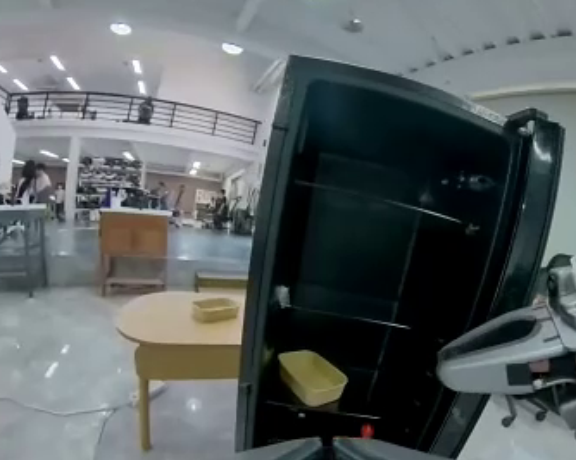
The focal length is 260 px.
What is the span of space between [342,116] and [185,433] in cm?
109.8

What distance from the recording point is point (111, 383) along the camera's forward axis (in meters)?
0.984

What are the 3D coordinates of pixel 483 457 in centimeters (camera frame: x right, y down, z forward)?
(90.2, 100.2, 67.6)

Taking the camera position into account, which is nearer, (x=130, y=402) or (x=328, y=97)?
(x=328, y=97)

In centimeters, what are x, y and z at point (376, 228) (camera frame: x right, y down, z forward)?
(21.2, -1.0, 61.5)

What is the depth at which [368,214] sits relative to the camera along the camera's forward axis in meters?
0.617

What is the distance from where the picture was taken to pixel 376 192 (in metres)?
0.593

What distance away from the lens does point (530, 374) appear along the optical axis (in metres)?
0.109

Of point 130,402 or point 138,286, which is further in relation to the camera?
point 138,286

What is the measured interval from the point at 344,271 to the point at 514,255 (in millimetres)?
396

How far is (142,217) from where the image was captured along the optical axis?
2.156 metres

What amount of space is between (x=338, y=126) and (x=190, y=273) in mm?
2512

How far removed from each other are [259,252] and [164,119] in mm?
6441

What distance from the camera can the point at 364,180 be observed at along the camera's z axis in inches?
23.47

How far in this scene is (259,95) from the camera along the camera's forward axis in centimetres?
585.9

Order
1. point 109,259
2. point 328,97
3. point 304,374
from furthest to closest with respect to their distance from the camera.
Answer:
point 109,259 > point 304,374 > point 328,97

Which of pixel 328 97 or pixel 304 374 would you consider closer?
pixel 328 97

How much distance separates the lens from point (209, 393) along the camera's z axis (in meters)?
1.026

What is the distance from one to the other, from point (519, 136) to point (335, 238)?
42.9 centimetres

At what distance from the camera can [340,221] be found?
2.061 ft

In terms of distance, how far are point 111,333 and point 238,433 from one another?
1525 mm

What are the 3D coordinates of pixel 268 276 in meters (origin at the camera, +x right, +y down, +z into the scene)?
(-0.028, 0.063, 0.361)

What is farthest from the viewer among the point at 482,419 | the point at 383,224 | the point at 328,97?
the point at 482,419
